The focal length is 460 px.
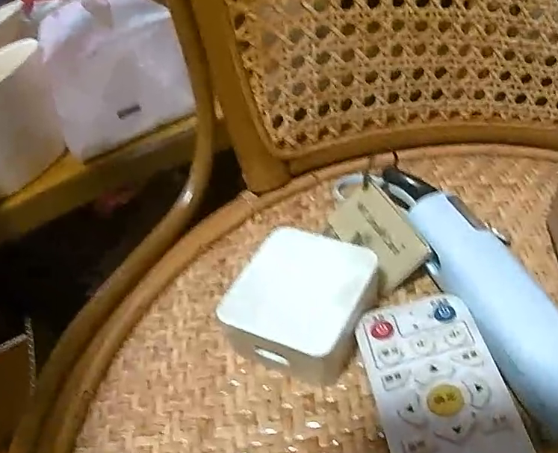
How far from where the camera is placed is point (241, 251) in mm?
222

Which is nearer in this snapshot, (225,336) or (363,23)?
(225,336)

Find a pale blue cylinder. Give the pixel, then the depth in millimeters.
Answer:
(512, 319), 140 millimeters

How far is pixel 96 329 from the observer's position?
0.199 meters

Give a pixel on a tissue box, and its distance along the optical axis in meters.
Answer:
[115,65], 0.263 meters

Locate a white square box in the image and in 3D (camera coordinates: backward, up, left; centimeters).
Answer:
(298, 304), at (-15.9, -2.7, -0.7)

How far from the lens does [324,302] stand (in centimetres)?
15.8

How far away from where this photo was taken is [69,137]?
0.906ft

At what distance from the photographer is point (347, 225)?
8.01 inches

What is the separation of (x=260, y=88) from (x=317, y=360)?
0.139 metres

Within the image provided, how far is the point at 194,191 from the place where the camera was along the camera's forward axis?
243 mm

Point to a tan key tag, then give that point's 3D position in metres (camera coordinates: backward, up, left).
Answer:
(378, 233), at (-0.193, -0.002, -0.042)

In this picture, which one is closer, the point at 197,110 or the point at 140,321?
the point at 140,321

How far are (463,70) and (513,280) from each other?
14.5 cm

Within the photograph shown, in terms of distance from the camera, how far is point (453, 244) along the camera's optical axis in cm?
16.8

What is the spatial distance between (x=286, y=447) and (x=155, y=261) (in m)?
0.120

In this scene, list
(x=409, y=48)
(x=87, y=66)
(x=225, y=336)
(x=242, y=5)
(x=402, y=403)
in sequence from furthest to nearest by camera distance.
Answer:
(x=87, y=66) > (x=409, y=48) > (x=242, y=5) > (x=225, y=336) > (x=402, y=403)

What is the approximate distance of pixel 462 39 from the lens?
0.224 metres

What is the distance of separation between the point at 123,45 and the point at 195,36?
7.5cm

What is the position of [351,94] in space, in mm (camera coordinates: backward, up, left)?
(-239, 72, -36)

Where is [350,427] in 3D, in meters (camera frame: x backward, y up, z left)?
(-0.145, -0.069, -0.024)
